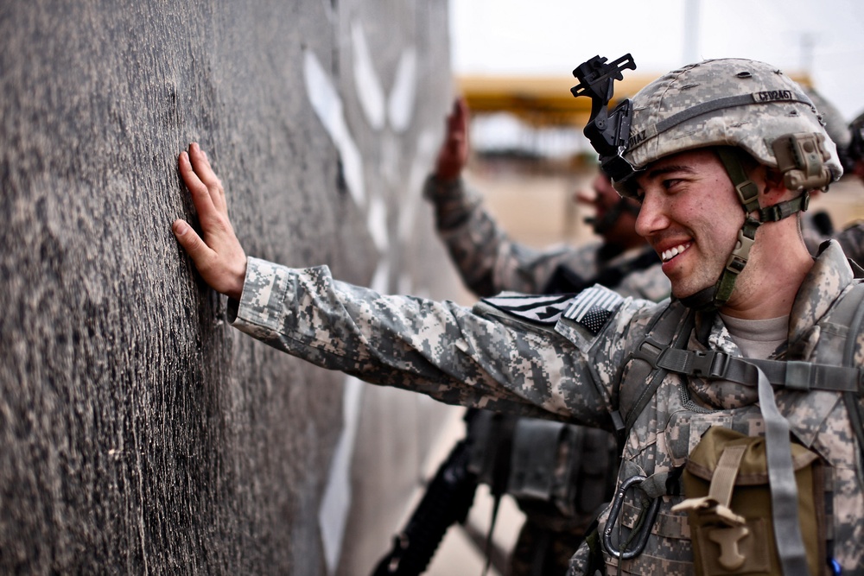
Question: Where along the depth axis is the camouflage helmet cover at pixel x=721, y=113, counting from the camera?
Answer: 1.41 meters

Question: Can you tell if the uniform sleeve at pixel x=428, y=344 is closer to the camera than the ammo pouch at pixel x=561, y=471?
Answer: Yes

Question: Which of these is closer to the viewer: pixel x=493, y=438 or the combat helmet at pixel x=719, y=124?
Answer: The combat helmet at pixel x=719, y=124

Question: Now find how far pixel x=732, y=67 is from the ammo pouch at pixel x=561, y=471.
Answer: 0.84 meters

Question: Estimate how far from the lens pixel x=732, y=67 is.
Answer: 1.44 meters

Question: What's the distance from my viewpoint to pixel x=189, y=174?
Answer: 1.40 meters

